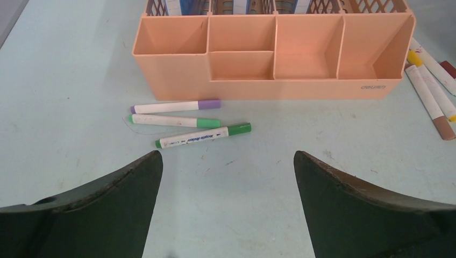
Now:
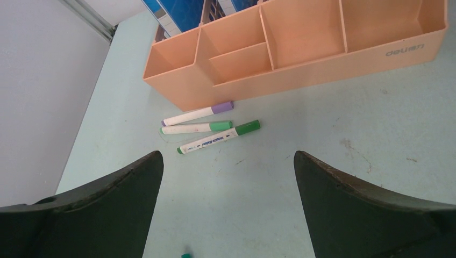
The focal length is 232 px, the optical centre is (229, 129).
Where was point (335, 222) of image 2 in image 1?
on the gripper
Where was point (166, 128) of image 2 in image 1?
[139, 117]
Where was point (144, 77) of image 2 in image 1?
[135, 52]
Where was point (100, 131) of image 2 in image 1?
[19, 105]
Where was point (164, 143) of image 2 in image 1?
[133, 133]
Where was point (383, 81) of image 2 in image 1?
[352, 107]
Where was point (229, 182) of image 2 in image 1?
[219, 182]
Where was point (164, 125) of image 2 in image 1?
[133, 112]
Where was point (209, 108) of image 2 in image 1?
[195, 103]
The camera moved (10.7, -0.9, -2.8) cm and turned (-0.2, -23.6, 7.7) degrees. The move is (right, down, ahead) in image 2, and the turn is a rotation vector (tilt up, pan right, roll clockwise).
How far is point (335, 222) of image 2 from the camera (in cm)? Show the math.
Same point in image 1: it moves with the camera, so can't triangulate
Depth ≈ 9.3 cm
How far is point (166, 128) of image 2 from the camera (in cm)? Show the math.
Same point in image 1: (139, 117)
Lens distortion: small
With the camera's turn undone = (139, 117) rotated by (0.2, 23.6, -7.7) degrees = (238, 122)
Shift in x = 238 − 166 = 72 px
Pixels from centre = 238 − 229 = 9 px
Depth = (focal length × move right − pixels from centre × move ahead) ÷ shift = (232 × 10.7 − 9 × (-2.8)) ÷ 72 = (2482.4 − (-25.2)) ÷ 72 = 2507.6 ÷ 72 = 34.8 cm
